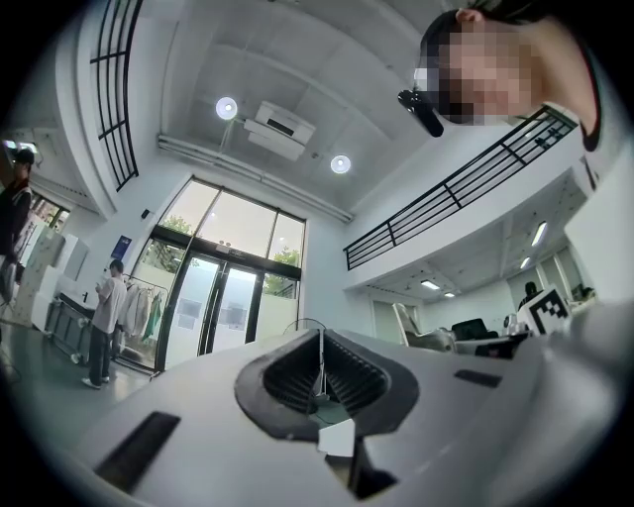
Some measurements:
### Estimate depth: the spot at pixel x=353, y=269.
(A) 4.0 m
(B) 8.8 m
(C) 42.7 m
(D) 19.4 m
A

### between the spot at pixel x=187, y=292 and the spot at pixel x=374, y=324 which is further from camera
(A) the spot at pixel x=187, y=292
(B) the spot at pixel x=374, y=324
B

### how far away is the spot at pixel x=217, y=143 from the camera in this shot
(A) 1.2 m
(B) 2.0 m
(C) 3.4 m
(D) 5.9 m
C

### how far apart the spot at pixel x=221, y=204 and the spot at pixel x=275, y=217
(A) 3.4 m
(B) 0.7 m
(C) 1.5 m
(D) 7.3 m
C

